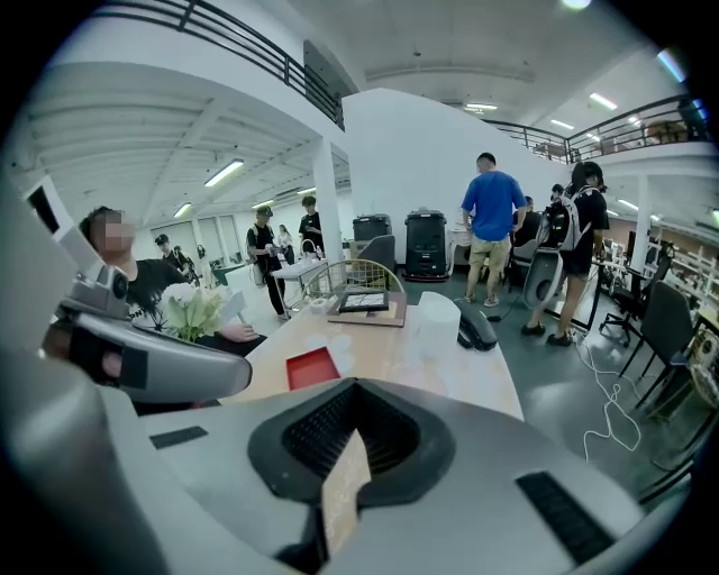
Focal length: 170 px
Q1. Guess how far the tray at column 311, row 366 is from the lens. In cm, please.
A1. It's roughly 35cm from the lens.

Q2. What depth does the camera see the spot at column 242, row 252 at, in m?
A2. I'd estimate 4.75m.

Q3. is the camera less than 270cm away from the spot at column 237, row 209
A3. No.

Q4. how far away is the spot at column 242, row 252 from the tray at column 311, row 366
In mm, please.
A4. My estimate is 5924mm.

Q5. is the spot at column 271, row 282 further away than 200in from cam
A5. No.

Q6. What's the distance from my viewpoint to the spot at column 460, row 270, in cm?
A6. Looks like 274cm.

